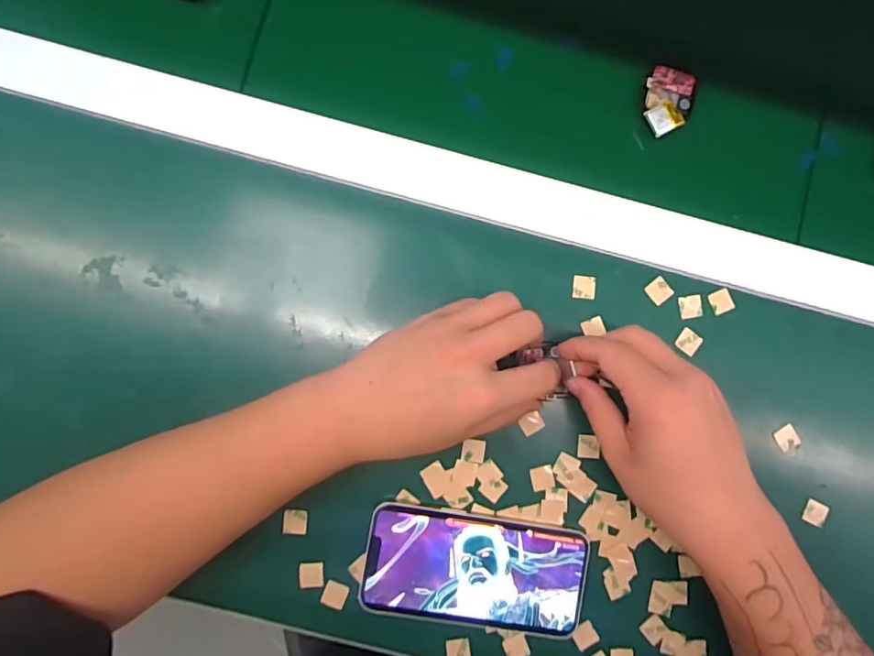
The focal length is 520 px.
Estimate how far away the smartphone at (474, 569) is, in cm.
34.8
